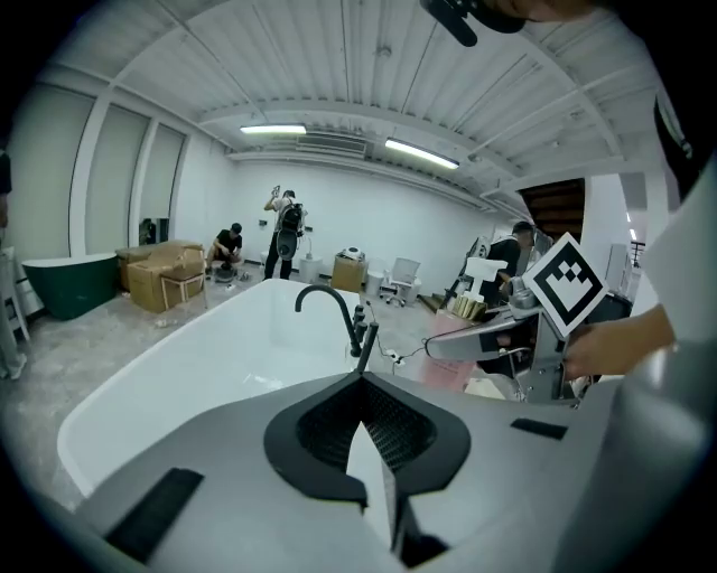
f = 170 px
What's the depth to the point at (491, 206)?
Answer: 306 centimeters
Measure the point at (397, 207) to the point at (409, 191), straight line.
Answer: 47 centimeters
How far from the camera would you say the point at (215, 247) is?
Answer: 252 centimeters
